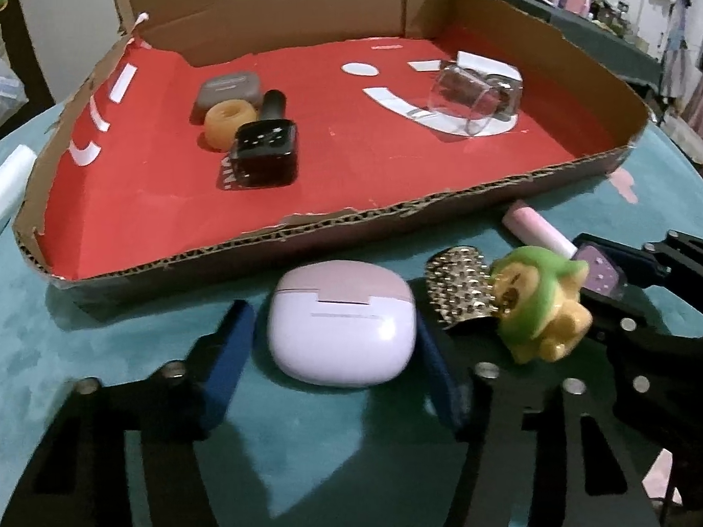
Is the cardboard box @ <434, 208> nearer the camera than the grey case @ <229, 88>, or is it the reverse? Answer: Closer: the cardboard box
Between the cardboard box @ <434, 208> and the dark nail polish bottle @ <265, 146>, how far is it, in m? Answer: 0.088 m
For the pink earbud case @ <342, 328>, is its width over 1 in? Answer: Yes.
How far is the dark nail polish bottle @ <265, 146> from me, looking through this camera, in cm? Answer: 15.3 cm or so.
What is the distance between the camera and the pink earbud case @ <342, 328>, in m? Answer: 0.094 m from the camera.
